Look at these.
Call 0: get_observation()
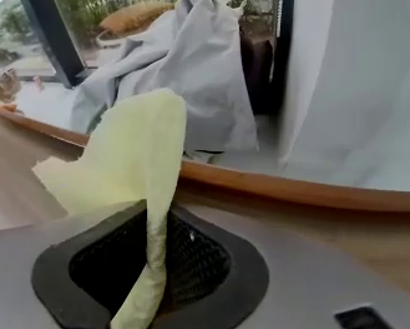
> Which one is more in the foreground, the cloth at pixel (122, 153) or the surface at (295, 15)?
the cloth at pixel (122, 153)
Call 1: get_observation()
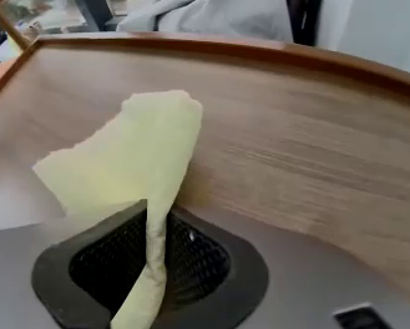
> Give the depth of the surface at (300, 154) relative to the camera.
11.9 centimeters
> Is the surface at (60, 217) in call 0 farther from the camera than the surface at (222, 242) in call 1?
yes
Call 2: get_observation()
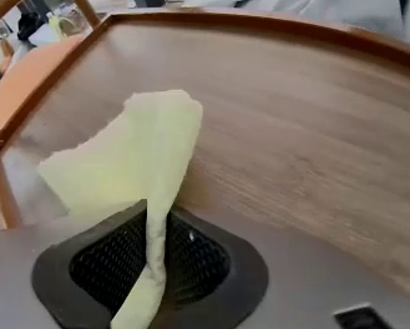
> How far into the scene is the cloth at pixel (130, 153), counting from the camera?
11.0 centimeters
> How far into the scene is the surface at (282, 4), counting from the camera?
27.5 centimeters
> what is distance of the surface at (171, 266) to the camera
10.7 centimeters
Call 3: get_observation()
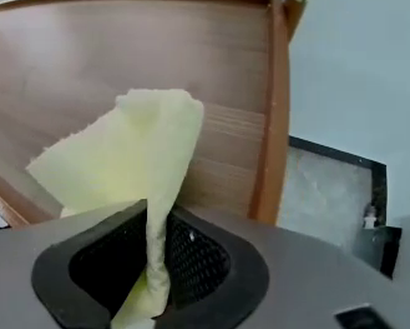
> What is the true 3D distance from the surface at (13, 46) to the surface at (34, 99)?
14.3 centimeters
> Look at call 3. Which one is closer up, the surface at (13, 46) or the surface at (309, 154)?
the surface at (13, 46)
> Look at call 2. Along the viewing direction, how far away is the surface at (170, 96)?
9.5 centimeters
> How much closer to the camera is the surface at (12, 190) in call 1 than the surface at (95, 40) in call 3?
2.1 centimeters
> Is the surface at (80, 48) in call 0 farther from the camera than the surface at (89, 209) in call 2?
yes
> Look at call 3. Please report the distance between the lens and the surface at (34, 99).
13.1 centimeters
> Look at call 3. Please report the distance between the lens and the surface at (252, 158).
12.9 centimeters
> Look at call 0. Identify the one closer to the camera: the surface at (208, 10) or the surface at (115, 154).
the surface at (115, 154)
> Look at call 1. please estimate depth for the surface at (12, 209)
12.1 centimeters
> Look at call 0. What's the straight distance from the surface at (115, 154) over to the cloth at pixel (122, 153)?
0.6 centimeters
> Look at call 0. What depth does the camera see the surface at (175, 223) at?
9.8 centimeters
